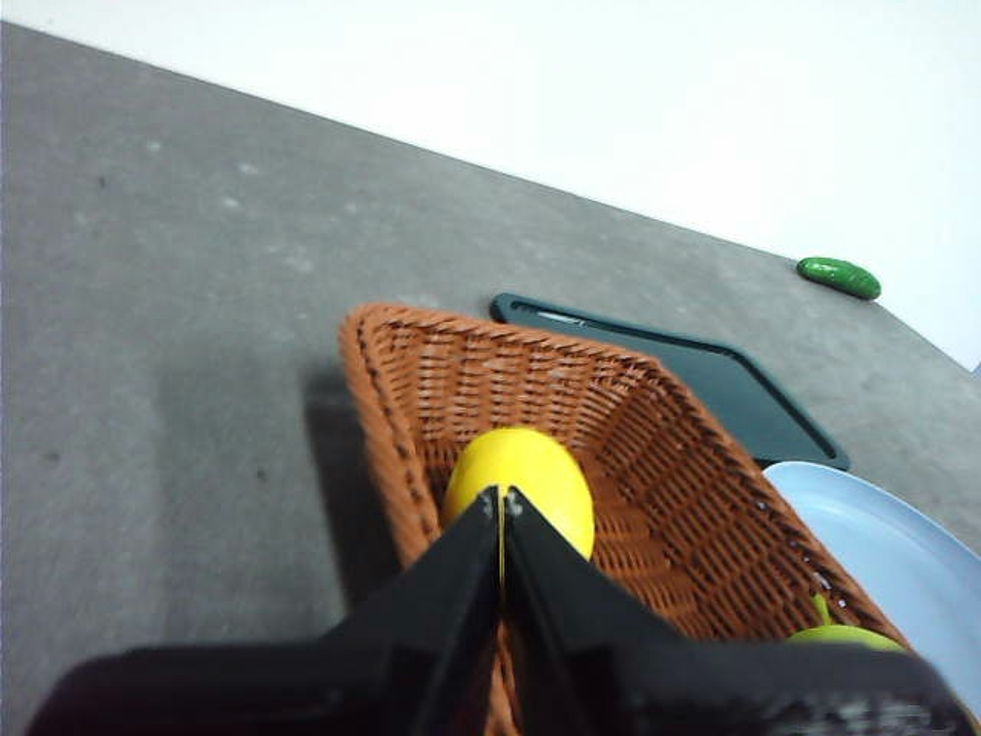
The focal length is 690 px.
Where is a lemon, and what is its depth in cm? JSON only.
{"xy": [512, 456], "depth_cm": 26.3}
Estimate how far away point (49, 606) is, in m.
0.213
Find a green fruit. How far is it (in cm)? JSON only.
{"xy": [846, 276], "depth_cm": 102.9}
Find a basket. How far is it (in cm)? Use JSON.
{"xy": [699, 537], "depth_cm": 33.3}
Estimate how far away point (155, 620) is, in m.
0.222
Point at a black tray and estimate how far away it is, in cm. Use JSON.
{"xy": [771, 425], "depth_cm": 54.3}
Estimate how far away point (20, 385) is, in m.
0.277
